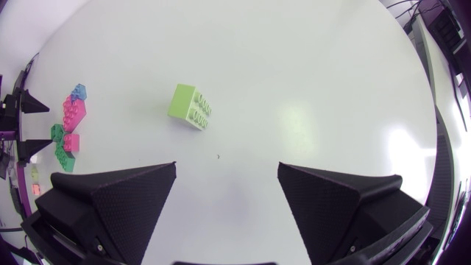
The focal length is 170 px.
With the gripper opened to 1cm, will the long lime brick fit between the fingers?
no

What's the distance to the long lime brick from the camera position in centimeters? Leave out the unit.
14.5

